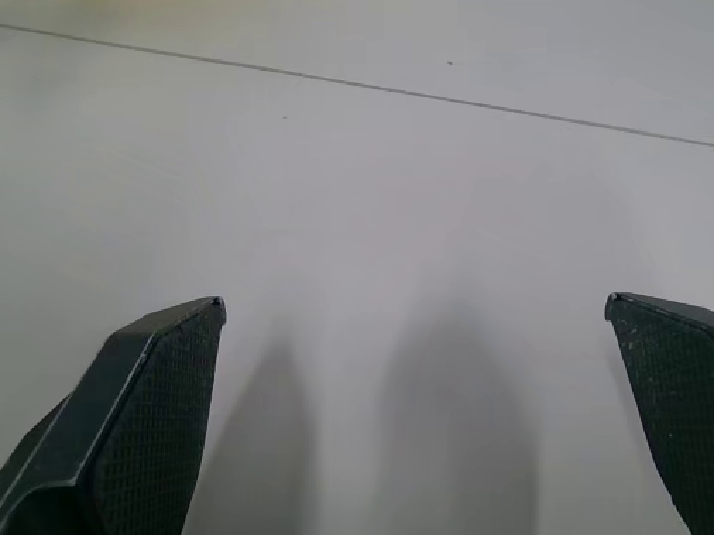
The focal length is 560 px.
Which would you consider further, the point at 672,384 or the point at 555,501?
the point at 555,501

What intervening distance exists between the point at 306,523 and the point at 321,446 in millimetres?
15

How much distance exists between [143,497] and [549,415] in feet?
0.285

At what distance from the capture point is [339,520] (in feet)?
0.335

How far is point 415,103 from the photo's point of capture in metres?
0.218

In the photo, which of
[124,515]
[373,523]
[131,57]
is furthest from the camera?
[131,57]

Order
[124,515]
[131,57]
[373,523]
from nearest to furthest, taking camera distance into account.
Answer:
[124,515] → [373,523] → [131,57]

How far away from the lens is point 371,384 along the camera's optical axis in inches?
4.84

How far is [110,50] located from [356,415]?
197 mm

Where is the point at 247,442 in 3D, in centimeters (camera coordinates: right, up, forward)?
(-2.2, -3.5, 11.0)

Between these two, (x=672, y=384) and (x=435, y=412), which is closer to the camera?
(x=672, y=384)

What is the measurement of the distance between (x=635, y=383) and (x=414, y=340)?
5.3 centimetres

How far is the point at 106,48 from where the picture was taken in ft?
0.770

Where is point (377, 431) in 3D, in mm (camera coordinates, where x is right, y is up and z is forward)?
(4, -34, 115)

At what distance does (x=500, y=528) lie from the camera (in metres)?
0.103

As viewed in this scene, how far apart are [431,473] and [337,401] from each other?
2.4 cm

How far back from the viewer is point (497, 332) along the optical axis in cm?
13.6

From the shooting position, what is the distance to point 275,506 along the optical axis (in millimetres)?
102

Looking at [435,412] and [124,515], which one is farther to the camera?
[435,412]

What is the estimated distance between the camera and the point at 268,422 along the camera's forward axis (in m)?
0.114

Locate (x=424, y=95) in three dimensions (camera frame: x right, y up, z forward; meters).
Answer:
(0.026, 0.067, 0.220)

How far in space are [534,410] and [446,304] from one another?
3.4 centimetres

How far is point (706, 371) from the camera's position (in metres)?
0.072
